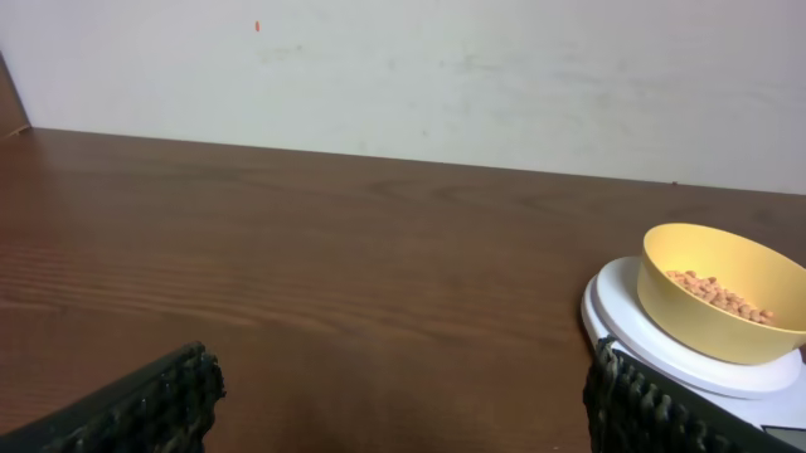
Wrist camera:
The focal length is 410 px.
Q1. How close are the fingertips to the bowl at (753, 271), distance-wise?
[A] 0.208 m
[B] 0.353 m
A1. B

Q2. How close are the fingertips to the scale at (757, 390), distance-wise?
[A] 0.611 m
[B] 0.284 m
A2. B

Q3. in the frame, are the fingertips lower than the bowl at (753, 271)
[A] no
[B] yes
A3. B

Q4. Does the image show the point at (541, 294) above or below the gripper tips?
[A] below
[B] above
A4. B

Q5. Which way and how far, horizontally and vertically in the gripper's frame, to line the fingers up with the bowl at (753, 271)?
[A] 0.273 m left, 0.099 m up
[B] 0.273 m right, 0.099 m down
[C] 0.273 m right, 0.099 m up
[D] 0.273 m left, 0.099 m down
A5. B

